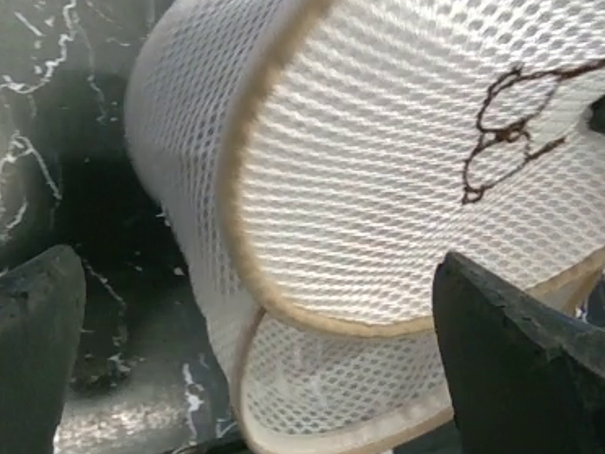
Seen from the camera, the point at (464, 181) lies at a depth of 207 mm.
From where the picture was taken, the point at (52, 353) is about 129 mm away.
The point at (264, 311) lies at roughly 215 mm from the camera.
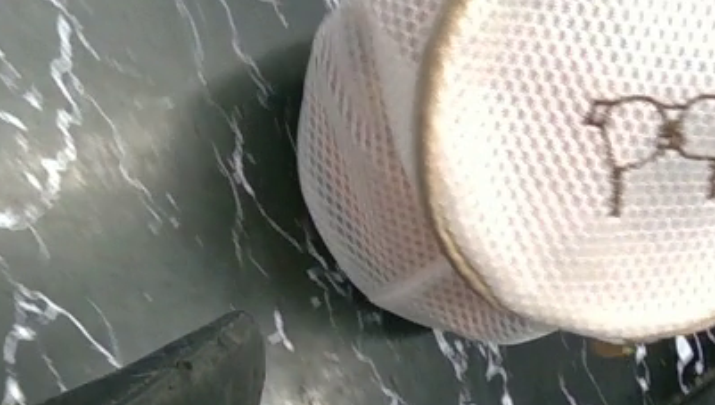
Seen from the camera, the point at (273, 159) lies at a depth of 336 mm.
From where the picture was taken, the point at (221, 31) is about 334 mm away.
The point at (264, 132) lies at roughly 335 mm from the camera.
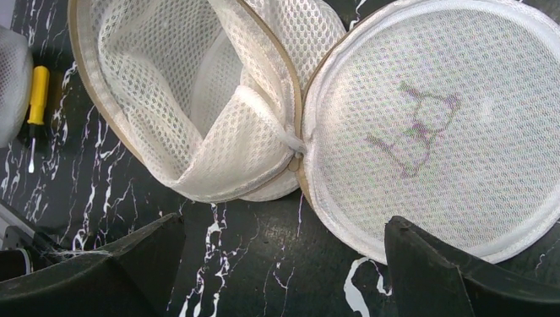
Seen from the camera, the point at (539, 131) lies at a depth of 182 mm.
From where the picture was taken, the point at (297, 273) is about 258 mm away.
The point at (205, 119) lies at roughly 333 mm from the camera.
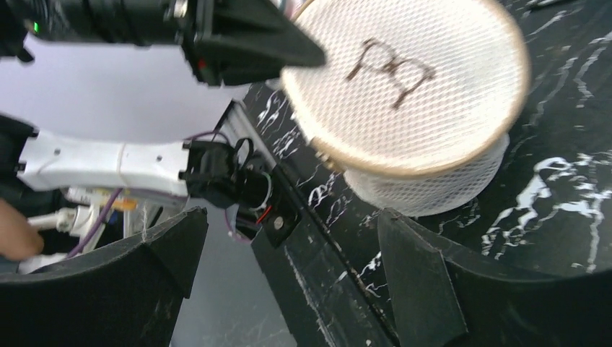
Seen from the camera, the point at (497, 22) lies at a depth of 209 mm.
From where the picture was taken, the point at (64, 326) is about 60 mm away.
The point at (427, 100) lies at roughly 205 mm from the camera.
